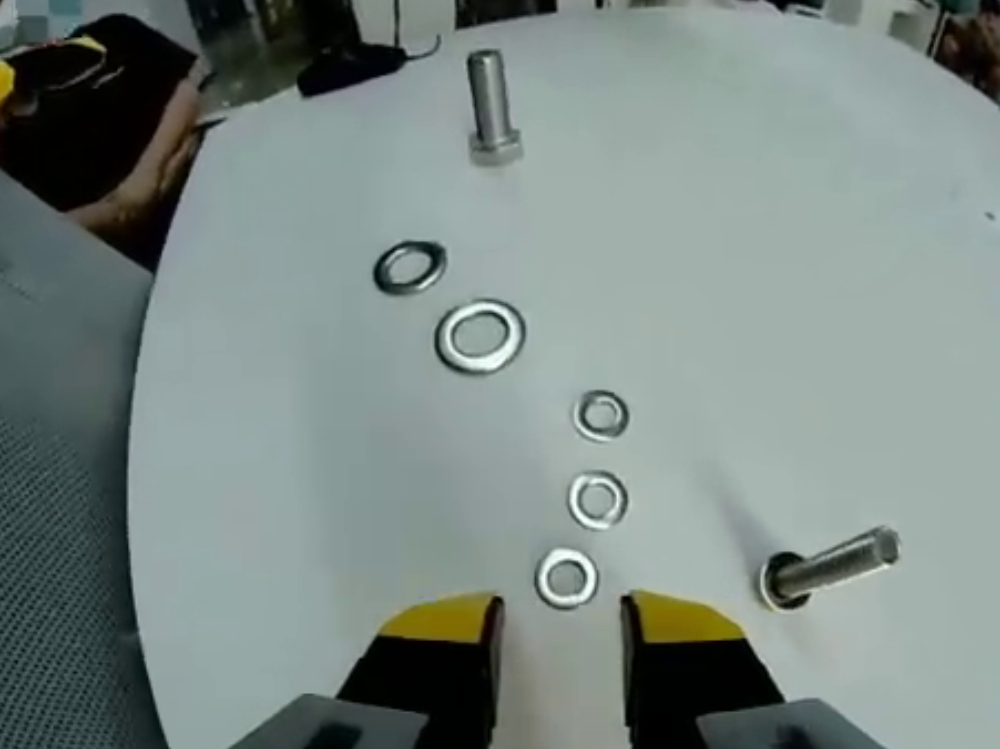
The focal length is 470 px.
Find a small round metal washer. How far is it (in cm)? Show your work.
Location: (471, 364)
Edge pixels: (437, 336), (524, 336)
Size in pixels = 524 − 437 = 87 px
True size ≈ 3.5 cm
Distance from the camera = focal length × true size ÷ size in pixels = 470 × 3.5 ÷ 87 = 18.9 cm
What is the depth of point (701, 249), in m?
0.207
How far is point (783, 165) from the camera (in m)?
0.246
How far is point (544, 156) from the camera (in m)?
0.254
